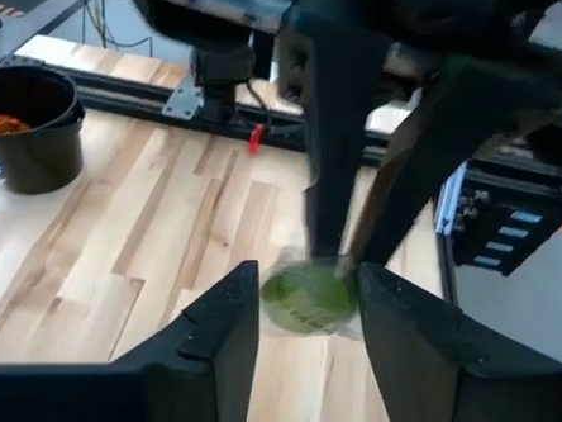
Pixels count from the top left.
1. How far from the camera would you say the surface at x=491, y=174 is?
27.6 inches
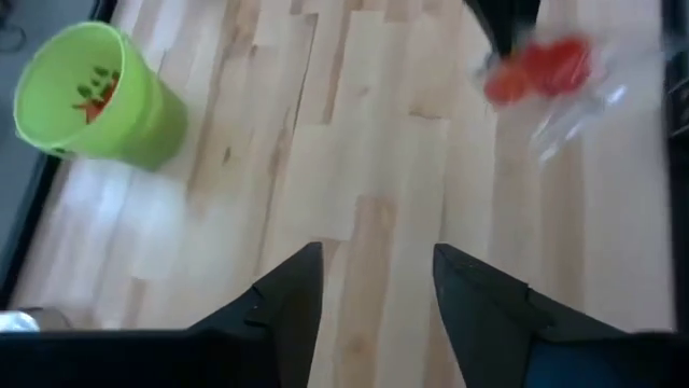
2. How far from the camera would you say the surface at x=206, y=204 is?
16.4 inches
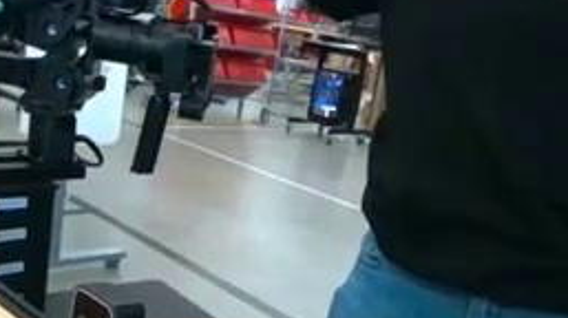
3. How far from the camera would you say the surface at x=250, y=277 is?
134.8 inches
